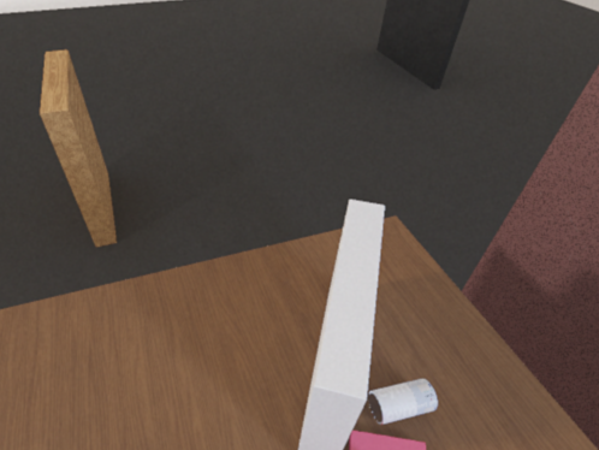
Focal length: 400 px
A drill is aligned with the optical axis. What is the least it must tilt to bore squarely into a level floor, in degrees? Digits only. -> 48
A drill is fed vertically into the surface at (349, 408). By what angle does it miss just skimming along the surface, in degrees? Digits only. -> 0
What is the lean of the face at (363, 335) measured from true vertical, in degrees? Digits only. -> 90
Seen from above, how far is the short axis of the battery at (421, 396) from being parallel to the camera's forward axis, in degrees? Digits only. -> 18
